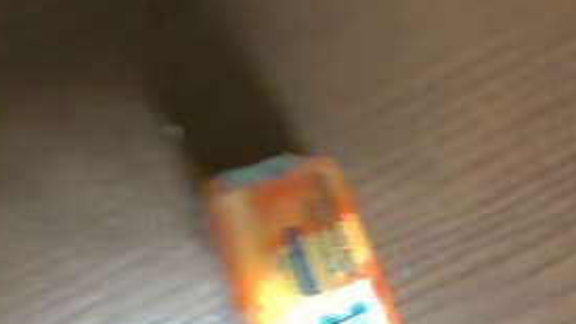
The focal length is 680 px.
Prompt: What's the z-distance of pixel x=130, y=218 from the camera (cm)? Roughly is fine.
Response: ~18 centimeters.

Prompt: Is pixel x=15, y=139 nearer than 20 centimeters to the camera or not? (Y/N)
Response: Y.

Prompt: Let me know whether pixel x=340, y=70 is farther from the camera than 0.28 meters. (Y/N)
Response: N.

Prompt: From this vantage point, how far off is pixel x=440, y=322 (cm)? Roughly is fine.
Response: ~20 centimeters.

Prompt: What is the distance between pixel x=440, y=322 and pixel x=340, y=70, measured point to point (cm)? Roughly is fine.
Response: ~8 centimeters.

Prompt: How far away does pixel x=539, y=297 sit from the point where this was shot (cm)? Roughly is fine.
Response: ~20 centimeters.

